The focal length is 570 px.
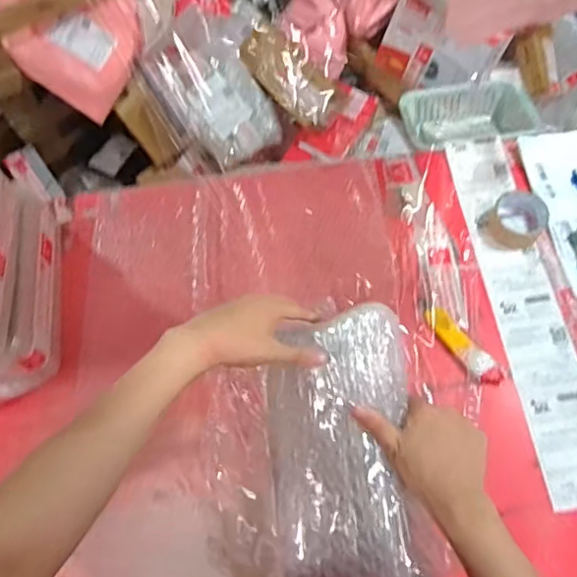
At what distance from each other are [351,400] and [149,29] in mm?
1246

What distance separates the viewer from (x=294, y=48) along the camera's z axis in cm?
144.4

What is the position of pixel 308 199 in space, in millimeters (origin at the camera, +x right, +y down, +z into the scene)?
(35, -156, 981)

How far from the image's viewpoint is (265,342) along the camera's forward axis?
59.6 centimetres

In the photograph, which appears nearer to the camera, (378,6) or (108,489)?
(108,489)

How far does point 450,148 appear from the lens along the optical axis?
3.271 feet

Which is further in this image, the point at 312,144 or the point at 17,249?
the point at 312,144

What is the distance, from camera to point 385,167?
100.2 centimetres

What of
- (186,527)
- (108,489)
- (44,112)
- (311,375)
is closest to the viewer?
(108,489)

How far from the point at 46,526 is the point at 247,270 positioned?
1.778ft

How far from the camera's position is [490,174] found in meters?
0.977

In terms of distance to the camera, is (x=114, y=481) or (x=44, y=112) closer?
(x=114, y=481)

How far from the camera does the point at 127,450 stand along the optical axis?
51.7 cm

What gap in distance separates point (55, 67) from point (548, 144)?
1.320 metres

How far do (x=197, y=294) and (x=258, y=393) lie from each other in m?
0.286

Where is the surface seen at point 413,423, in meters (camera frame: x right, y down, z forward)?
(0.135, 0.144, 0.612)

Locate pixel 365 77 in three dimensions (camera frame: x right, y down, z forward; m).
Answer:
(0.205, -0.563, 1.480)

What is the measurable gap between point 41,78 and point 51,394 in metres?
1.078

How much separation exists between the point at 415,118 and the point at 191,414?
709mm

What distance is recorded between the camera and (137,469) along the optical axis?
2.758ft

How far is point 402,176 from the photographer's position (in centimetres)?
99.1

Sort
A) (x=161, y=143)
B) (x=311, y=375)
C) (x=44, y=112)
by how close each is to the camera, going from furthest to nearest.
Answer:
(x=44, y=112) → (x=161, y=143) → (x=311, y=375)

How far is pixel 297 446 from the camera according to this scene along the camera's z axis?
0.663 metres
